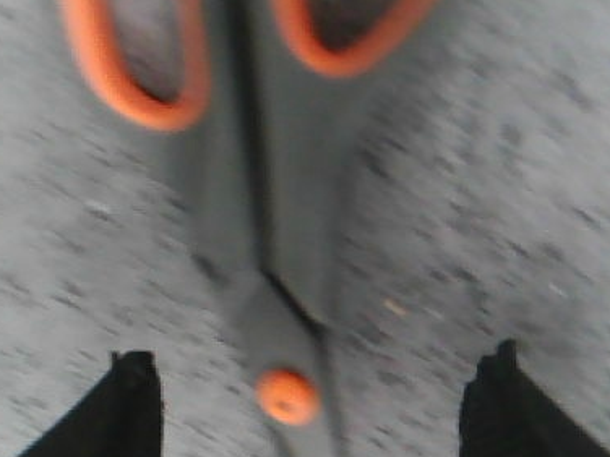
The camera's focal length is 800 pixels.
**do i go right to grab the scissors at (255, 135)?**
No.

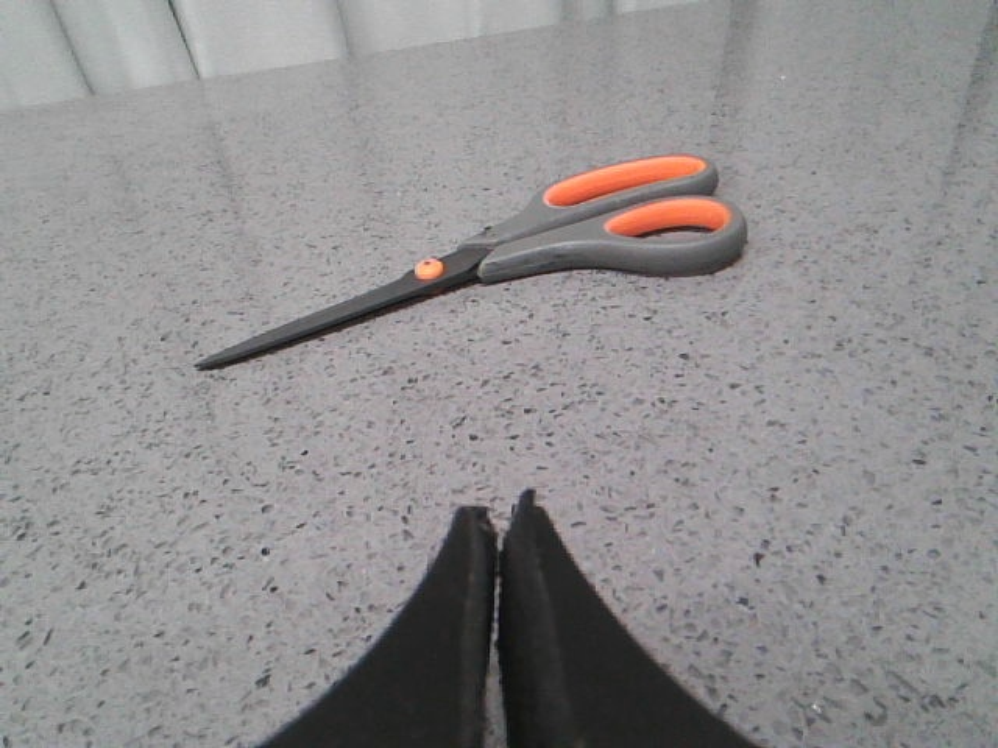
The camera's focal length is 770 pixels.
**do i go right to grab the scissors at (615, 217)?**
Yes.

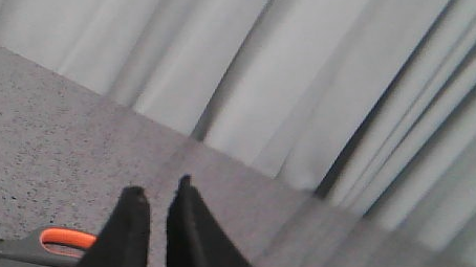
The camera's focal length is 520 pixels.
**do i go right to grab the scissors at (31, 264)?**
No.

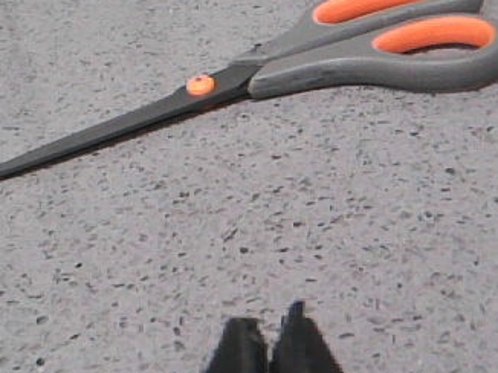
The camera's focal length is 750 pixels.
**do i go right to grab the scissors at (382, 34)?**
Yes.

